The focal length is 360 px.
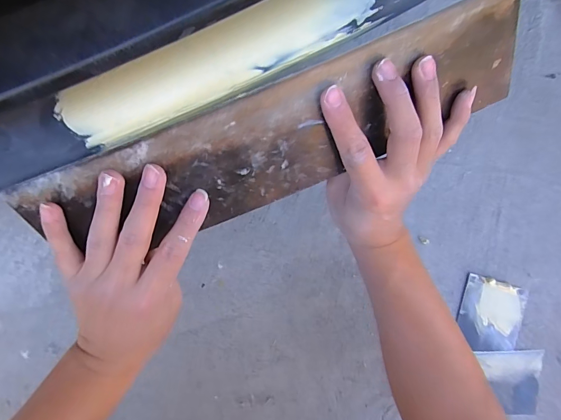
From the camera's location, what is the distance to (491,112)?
0.465 meters

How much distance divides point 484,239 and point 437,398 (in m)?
0.237

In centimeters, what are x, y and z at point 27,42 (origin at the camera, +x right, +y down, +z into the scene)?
(-12.4, -8.2, 17.6)

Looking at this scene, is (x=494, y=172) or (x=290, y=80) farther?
(x=494, y=172)

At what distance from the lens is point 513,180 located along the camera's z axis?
46.3 centimetres

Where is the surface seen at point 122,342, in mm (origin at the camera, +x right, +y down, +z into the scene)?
(-118, 98, 273)

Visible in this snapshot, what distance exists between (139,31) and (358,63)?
13.5cm

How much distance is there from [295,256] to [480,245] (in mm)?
238

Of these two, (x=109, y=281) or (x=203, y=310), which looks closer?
(x=109, y=281)

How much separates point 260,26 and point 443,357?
29.9 cm

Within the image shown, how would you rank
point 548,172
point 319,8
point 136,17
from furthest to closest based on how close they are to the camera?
point 548,172 → point 319,8 → point 136,17

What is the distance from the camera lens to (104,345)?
0.276 meters

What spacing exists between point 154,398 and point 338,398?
238 mm

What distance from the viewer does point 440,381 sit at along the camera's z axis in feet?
0.998

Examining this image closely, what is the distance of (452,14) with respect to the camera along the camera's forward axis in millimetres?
234

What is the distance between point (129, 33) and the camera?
174 mm

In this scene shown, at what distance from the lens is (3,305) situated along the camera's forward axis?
19.48 inches

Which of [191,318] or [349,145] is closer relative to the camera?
[349,145]

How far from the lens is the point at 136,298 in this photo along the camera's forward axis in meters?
0.258

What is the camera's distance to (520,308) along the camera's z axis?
444mm

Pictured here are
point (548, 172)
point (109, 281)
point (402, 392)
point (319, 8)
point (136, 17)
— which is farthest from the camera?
point (548, 172)

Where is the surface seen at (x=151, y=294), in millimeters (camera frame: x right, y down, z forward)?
(-91, 60, 259)

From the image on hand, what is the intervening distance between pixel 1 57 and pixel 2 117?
0.071 meters
